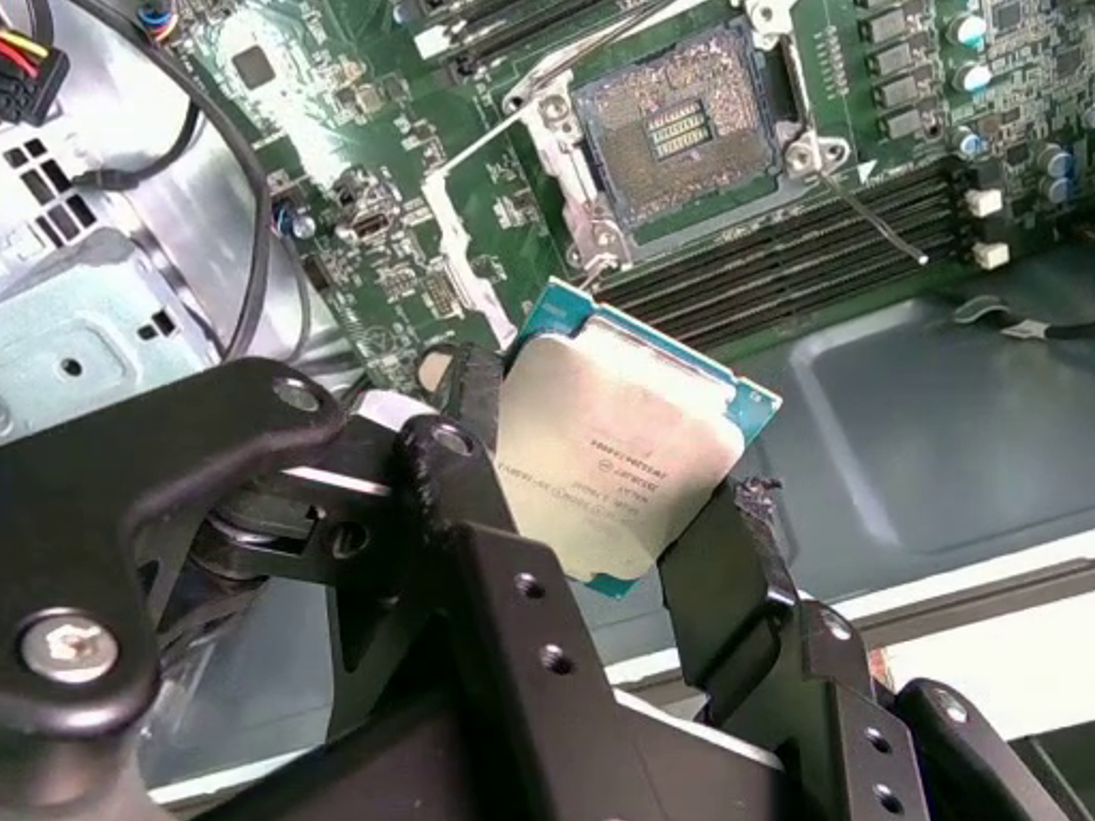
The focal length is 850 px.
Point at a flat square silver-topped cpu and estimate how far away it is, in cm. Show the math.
Location: (617, 445)
Edge pixels: (501, 385), (704, 504)
Span in the image = √((704 - 501)² + (504 - 385)²) = 235 px
True span ≈ 4.2 cm
Depth = focal length · true span / span in the image = 850 · 4.2 / 235 = 15.2 cm
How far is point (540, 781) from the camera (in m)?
0.065
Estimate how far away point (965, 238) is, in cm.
29.3
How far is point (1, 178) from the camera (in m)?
0.271
